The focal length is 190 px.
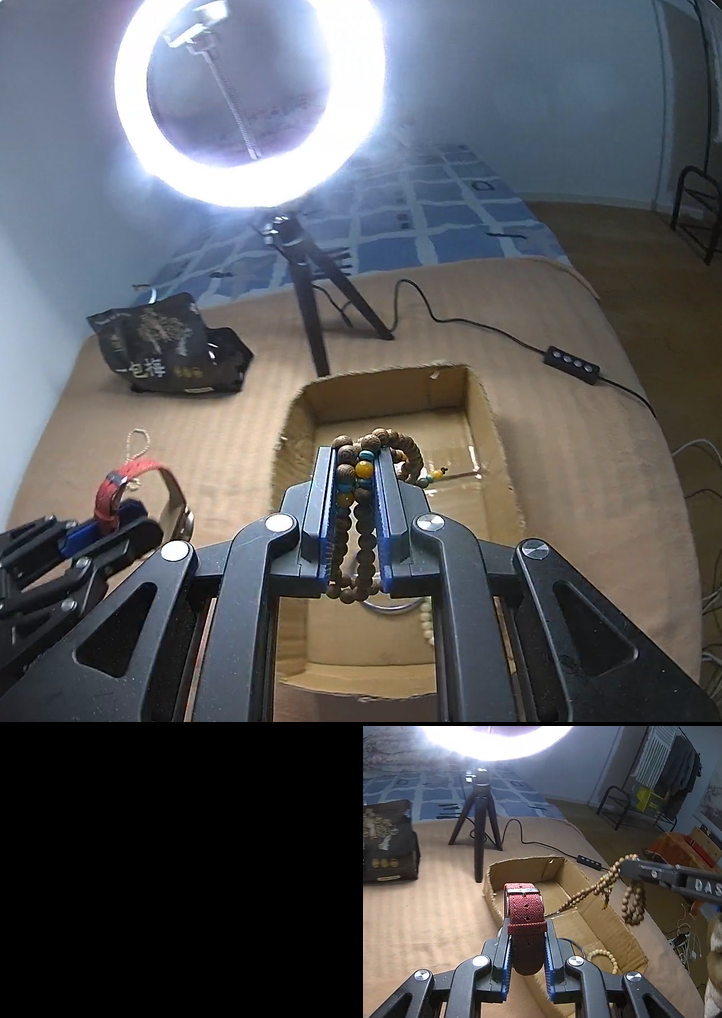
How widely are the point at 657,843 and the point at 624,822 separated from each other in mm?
672

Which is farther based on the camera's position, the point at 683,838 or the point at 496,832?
the point at 683,838

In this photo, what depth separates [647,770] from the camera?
5.097 feet

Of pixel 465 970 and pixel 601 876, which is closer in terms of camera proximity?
pixel 465 970

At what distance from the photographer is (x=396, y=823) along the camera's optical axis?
8.98 inches

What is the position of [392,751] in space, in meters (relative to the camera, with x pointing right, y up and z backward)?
(-0.725, 0.612, -0.584)

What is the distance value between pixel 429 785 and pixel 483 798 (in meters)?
0.566

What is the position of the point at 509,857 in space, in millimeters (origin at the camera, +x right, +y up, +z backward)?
(-75, 34, -430)

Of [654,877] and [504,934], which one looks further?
[654,877]

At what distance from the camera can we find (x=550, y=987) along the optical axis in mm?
69

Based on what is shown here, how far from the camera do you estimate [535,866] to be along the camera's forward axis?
0.354 metres

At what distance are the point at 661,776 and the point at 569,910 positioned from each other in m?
2.256

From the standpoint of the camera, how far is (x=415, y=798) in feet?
1.746

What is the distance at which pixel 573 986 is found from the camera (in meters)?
0.068

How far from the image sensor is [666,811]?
2059 mm

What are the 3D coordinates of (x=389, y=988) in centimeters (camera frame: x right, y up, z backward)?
(-19.2, -15.1, -15.0)

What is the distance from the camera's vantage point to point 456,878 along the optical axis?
33.3 centimetres

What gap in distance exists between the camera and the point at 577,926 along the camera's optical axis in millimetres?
328

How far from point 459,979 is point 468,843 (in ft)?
1.317

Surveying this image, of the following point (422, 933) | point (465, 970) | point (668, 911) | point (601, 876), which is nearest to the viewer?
point (465, 970)

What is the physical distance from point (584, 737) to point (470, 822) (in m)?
1.654

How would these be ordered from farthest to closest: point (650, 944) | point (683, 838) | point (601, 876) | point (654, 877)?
point (683, 838) > point (601, 876) > point (650, 944) > point (654, 877)

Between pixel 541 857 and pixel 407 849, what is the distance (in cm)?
23.6
